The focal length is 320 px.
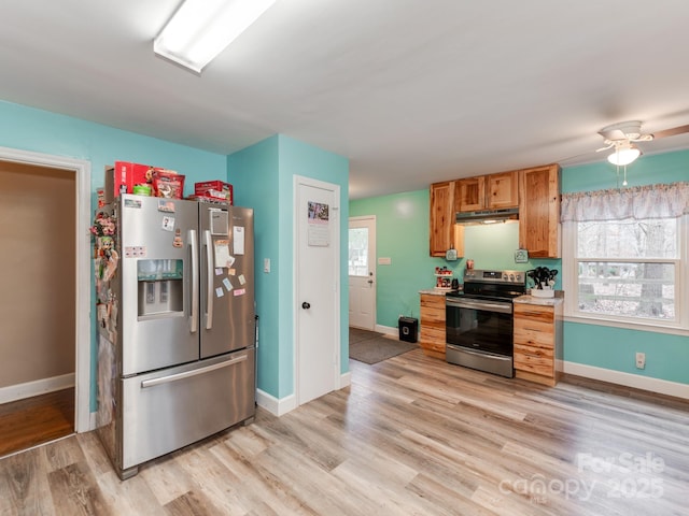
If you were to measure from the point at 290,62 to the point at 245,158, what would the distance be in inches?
62.0

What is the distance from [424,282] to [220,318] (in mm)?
3498

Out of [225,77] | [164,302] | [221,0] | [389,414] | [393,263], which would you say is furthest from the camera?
[393,263]

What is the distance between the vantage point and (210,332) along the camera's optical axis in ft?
7.96

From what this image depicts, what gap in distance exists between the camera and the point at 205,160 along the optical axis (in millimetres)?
3266

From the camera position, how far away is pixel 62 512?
177 cm

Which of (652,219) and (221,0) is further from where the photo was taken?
(652,219)

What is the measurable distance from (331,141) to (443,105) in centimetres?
108

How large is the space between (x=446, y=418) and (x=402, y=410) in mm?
386

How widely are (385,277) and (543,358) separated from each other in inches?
107

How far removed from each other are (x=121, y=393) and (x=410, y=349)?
3.63m

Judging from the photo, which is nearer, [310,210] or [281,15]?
[281,15]

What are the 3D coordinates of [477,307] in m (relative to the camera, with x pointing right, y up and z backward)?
(1.61, -0.61, -3.92)

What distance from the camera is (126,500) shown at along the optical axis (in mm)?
1857

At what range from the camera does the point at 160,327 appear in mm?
2180

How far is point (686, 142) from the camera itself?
3.01 meters

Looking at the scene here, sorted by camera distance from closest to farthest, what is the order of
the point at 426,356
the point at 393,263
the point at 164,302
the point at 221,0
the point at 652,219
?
the point at 221,0 < the point at 164,302 < the point at 652,219 < the point at 426,356 < the point at 393,263

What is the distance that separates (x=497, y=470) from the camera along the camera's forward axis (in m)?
2.12

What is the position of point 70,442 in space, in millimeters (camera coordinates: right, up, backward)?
(-2041, -1375, -2404)

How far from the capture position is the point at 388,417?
2809 millimetres

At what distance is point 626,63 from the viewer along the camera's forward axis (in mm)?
1774

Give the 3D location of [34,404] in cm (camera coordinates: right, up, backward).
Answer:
(-291, -138, -303)

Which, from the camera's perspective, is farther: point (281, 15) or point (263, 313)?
point (263, 313)
